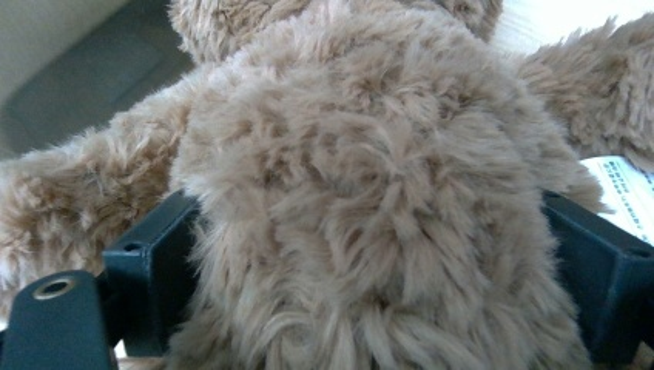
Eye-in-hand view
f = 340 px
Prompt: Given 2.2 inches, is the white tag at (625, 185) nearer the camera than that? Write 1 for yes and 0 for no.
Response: 0

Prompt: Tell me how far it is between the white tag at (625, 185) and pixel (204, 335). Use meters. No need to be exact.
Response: ~0.17 meters.

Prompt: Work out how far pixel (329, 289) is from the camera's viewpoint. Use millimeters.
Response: ~62 millimeters.

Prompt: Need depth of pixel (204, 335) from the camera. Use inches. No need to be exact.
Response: ~3 inches.

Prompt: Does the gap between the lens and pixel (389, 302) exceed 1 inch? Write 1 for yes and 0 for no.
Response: 1

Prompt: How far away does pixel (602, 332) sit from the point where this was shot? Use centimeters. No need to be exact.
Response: ~7 centimeters.

